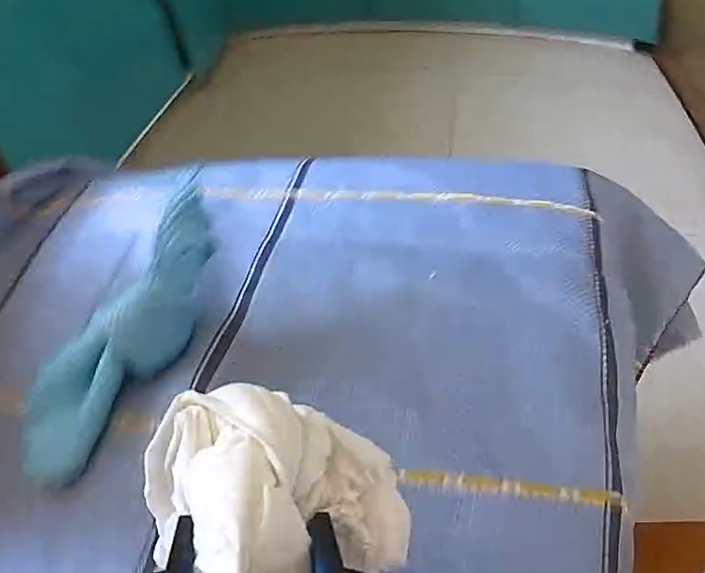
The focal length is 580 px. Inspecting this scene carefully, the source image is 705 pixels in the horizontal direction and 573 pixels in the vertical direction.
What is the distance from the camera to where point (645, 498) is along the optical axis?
61.2cm

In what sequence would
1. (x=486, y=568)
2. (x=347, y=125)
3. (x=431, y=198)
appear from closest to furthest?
(x=486, y=568) < (x=431, y=198) < (x=347, y=125)

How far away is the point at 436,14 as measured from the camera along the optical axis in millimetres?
1531

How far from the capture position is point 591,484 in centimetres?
18.0

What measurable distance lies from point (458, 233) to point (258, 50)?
151.1 centimetres

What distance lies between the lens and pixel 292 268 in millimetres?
278

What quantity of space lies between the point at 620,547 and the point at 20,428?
25.6 cm

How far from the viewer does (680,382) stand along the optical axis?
721mm

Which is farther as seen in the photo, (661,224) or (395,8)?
(395,8)

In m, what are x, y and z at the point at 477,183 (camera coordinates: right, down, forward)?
(0.069, -0.057, 0.307)

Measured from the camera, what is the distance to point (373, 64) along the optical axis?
144.4 cm

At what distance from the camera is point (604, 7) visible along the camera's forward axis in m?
1.397

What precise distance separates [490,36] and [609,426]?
5.191 feet

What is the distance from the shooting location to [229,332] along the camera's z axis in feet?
0.827

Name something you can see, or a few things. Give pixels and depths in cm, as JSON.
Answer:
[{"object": "knotted teal rag", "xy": [116, 351], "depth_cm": 22.9}, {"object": "crumpled white cloth wad", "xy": [275, 501], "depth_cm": 9.9}]

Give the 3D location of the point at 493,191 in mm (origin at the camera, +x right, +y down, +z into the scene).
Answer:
(76, -52, 301)

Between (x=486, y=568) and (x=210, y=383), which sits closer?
(x=486, y=568)

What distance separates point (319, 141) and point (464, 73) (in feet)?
1.513
